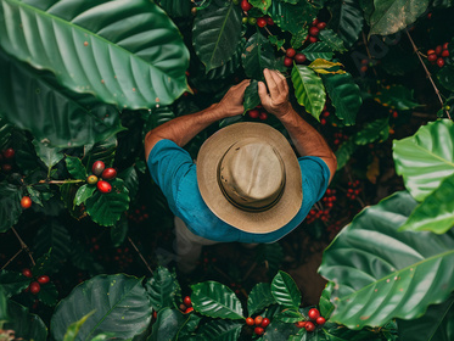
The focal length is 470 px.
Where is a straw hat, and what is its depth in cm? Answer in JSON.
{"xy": [250, 177], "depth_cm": 135.7}
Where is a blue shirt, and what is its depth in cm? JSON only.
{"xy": [201, 216], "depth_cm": 150.2}
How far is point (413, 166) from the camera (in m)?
1.02
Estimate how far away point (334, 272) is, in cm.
103.0
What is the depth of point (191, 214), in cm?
151.0
